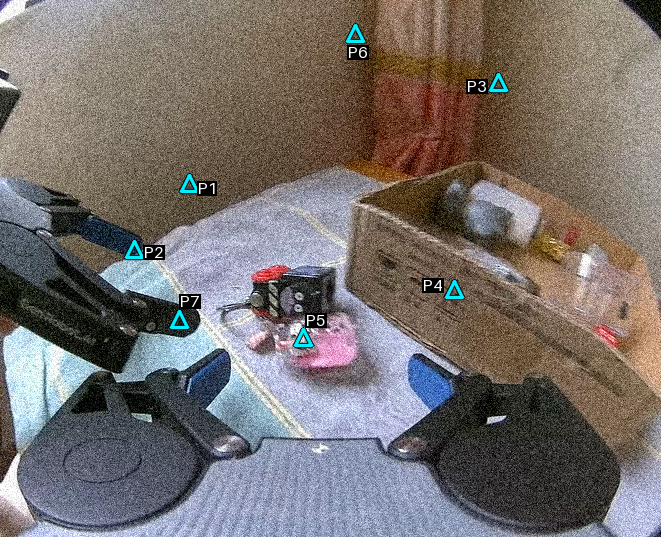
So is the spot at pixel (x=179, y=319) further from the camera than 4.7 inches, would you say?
yes
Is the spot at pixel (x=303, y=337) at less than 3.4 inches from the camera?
no
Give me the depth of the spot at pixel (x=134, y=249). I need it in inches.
I'd estimate 8.2 inches.
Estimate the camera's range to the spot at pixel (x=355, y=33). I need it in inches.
About 20.0 inches from the camera.
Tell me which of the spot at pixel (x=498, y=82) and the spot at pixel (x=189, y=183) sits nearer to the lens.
Going with the spot at pixel (x=189, y=183).
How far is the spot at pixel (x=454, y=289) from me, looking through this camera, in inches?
It's about 6.6 inches away.
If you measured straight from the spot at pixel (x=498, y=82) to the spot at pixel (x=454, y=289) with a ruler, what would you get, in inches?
That's roughly 33.2 inches.
